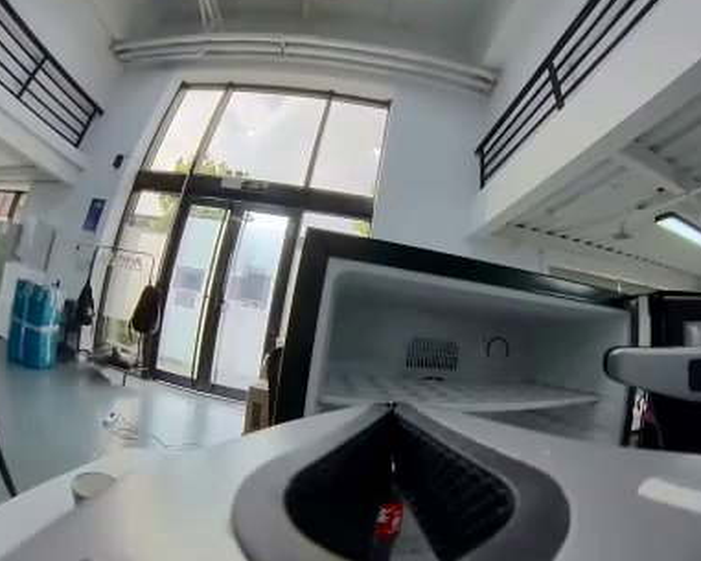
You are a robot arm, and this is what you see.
Operator: Camera-wise, the surface at (641, 252) or the surface at (503, 453), which is closer?
Robot: the surface at (503, 453)
Operator: Could you estimate how far the surface at (265, 298) is from the camera? A rough figure will do.
Robot: 319 centimeters
Operator: If I'm looking through this camera, how far away is the surface at (212, 175)? A rough figure will do.
Robot: 331 centimeters
Operator: Straight-line distance, the surface at (641, 252) to the surface at (265, 298)? A rough figure will do.
Robot: 499 centimeters
Operator: What's the depth to the surface at (168, 173)? A rough figure will do.
Robot: 329 centimeters
